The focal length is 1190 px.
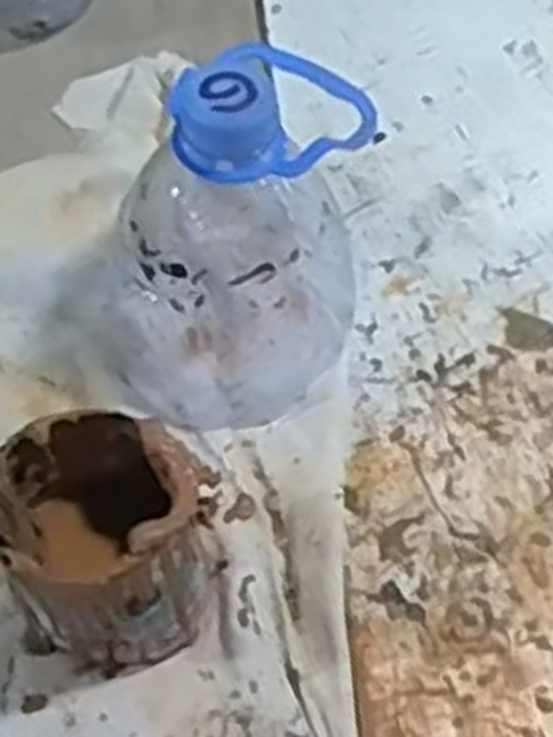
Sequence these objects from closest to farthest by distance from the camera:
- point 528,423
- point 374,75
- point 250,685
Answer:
1. point 250,685
2. point 528,423
3. point 374,75

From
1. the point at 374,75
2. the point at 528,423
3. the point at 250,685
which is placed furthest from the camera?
the point at 374,75

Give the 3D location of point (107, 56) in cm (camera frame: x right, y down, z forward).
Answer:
(-8.6, -15.9, 63.6)

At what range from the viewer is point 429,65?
616 mm

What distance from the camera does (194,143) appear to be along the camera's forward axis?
40.8 cm

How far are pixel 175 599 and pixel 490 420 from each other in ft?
0.530

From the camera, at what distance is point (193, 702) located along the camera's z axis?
40.0 cm

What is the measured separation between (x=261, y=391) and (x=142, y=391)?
48mm

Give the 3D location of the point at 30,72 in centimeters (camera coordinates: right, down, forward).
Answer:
(-12.3, -14.7, 62.1)

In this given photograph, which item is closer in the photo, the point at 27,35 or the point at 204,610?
the point at 204,610

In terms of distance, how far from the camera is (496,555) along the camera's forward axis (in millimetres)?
435

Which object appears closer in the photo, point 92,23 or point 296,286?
point 296,286

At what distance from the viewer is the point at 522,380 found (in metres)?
0.489

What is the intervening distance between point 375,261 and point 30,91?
205mm

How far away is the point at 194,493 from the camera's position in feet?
1.242

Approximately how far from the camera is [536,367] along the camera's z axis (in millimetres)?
493

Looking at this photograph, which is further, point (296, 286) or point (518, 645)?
point (296, 286)

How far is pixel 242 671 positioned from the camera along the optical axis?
1.310 ft

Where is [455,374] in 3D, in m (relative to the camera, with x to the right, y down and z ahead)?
(0.074, 0.002, 0.491)

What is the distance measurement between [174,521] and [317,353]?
153 millimetres

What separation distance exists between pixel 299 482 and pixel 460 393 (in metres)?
0.079

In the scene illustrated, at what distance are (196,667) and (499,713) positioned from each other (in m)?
0.106

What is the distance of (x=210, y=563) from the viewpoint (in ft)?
1.408
